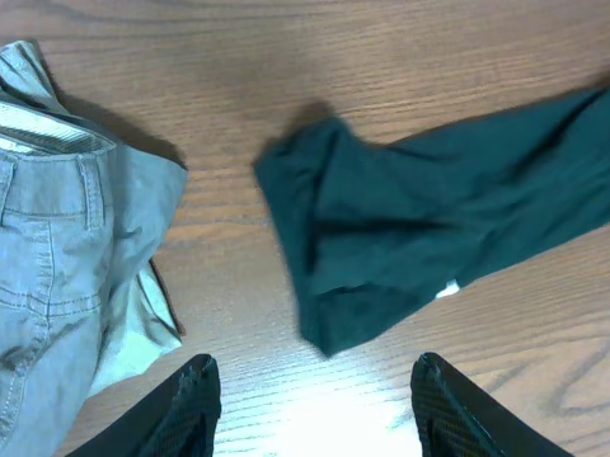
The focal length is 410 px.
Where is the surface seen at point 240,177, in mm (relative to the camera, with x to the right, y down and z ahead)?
(-57, -46, 373)

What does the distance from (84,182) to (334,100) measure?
0.747ft

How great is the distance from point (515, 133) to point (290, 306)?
275mm

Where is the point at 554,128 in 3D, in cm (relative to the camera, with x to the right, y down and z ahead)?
(24.9, -9.9, 40.1)

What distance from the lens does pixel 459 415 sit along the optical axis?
68mm

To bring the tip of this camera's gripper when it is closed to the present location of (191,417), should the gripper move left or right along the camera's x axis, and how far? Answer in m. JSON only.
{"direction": "left", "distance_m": 0.023}

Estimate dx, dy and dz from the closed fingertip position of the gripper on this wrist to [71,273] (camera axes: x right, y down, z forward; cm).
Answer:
(-15.2, -0.5, 17.4)

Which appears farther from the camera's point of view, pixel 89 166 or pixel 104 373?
pixel 104 373

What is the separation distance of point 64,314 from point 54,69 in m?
0.230

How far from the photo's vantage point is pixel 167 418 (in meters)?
0.066

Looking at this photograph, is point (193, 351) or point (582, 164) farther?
point (582, 164)

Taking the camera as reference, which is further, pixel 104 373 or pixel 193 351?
pixel 193 351

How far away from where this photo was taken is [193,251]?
362mm

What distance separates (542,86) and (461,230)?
0.178 metres

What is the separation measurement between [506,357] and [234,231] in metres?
0.275

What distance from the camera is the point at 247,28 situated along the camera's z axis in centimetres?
38.9

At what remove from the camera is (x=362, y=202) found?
37.2 centimetres

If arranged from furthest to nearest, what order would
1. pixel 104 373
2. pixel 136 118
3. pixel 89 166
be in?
pixel 136 118 > pixel 104 373 > pixel 89 166

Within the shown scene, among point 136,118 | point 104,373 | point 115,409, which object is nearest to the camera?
point 104,373

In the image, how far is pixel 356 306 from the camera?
0.361 m

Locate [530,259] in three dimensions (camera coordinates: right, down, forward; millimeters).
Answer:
(217, 30, 388)

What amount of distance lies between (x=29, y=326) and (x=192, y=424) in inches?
10.21

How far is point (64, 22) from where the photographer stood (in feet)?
1.229

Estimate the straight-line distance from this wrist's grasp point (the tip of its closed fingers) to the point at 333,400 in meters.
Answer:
0.289

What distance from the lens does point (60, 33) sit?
1.224 ft

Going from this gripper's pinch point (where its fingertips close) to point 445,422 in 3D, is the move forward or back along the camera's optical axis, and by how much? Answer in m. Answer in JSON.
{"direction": "back", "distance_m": 0.021}

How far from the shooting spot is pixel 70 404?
283 millimetres
